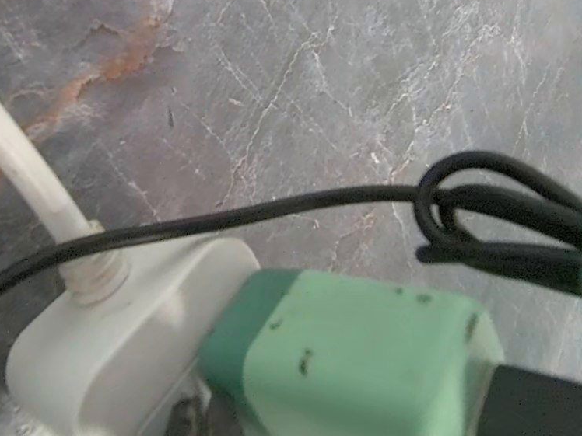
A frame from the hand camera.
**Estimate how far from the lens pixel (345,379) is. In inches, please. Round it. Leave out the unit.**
3

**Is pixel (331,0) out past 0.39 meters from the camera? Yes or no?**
No

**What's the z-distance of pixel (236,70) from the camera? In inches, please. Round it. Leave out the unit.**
6

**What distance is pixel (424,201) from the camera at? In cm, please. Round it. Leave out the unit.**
10

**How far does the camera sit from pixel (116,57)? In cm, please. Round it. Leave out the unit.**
12

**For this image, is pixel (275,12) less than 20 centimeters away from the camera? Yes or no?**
Yes

